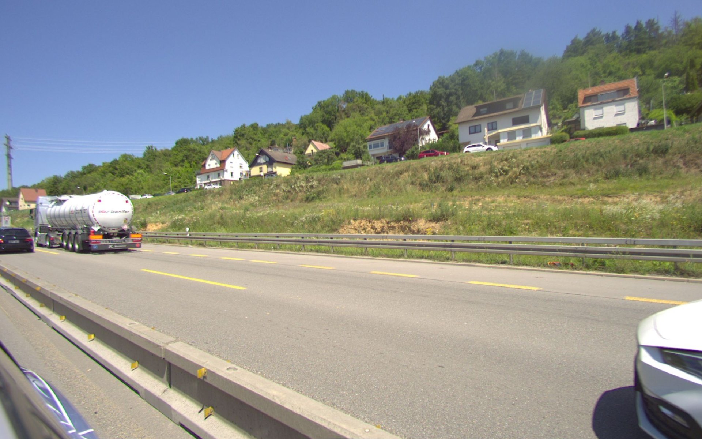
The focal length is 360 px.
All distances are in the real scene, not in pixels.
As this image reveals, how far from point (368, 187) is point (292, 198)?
11.3m

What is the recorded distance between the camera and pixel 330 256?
15.9m

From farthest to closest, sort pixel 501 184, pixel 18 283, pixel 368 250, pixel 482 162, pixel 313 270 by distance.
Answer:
1. pixel 482 162
2. pixel 501 184
3. pixel 368 250
4. pixel 313 270
5. pixel 18 283

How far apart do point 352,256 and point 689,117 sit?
71.9 metres

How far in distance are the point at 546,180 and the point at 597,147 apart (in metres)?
6.62

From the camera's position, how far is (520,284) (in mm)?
8235

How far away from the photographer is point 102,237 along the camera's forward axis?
59.3ft

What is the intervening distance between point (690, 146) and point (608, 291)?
3212 centimetres

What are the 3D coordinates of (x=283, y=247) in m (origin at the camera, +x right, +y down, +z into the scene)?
(-3.72, 1.74, 21.94)

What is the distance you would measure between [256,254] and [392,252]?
22.7 ft

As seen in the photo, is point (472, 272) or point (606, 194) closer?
point (472, 272)

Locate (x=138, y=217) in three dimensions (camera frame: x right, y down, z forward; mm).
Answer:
(-11274, -62, 19824)

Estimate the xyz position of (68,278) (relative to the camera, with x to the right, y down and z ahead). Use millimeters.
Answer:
(-8071, 1689, 10607)

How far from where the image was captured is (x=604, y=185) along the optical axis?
96.2 feet

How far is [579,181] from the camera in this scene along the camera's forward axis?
31.8 meters

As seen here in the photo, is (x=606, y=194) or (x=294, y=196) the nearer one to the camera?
(x=606, y=194)

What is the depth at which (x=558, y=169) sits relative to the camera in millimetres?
33582

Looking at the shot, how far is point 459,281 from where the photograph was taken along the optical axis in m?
8.83

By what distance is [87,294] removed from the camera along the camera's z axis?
794cm

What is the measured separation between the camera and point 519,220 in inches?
646

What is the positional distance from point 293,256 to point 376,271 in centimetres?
658

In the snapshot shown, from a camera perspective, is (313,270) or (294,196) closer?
(313,270)

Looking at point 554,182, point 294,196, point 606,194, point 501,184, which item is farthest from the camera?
point 294,196
